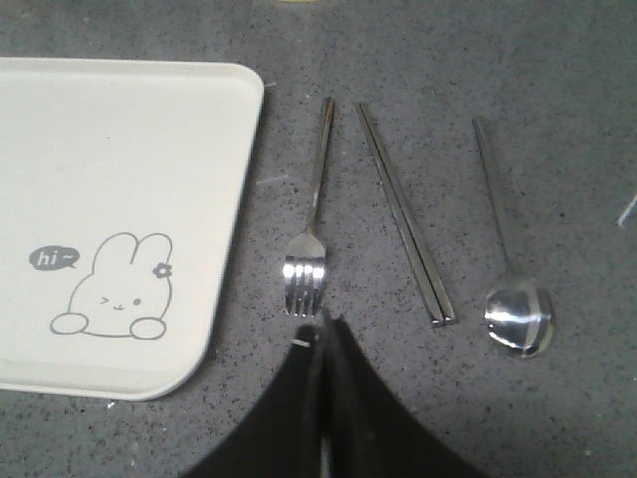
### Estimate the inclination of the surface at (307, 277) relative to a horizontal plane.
~1°

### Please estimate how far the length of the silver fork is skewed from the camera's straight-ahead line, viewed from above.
~7°

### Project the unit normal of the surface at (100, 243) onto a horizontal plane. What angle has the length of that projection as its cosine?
~90°

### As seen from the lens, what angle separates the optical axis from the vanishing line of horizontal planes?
~57°

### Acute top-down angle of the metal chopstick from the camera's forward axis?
~8°

